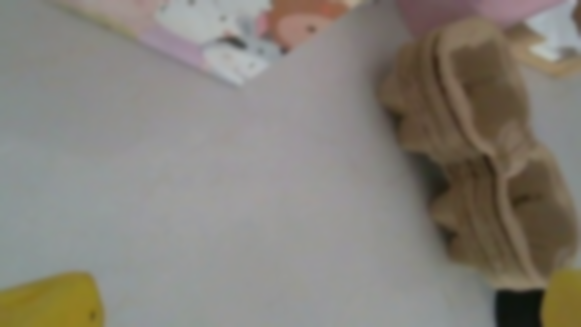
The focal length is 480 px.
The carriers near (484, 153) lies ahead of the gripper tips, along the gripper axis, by 23.1cm.
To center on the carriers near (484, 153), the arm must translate right.
